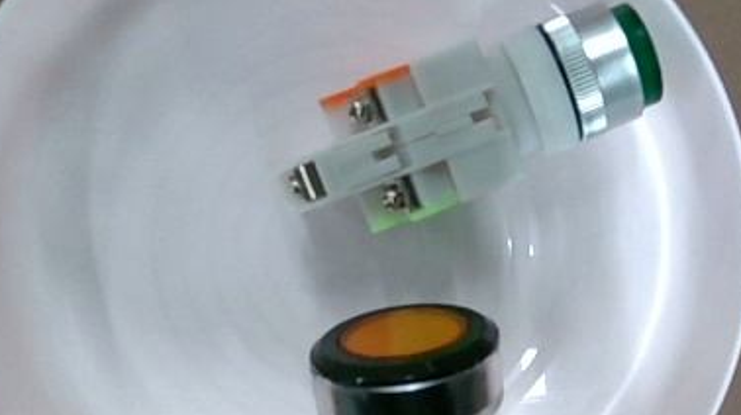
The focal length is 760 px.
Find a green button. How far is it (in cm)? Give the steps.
Position in the image: (473, 118)
Edge pixels: (288, 190), (655, 47)
Apparent size = √((655 - 288)² + (190 - 47)²) = 394 px
Actual size ≈ 8.0 cm
Distance = focal length × actual size / apparent size = 760 × 8.0 / 394 = 15.4 cm
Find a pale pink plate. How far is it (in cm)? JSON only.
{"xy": [102, 235], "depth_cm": 18.3}
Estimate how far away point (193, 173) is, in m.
0.182
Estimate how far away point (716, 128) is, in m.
0.172
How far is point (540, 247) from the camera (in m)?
0.187
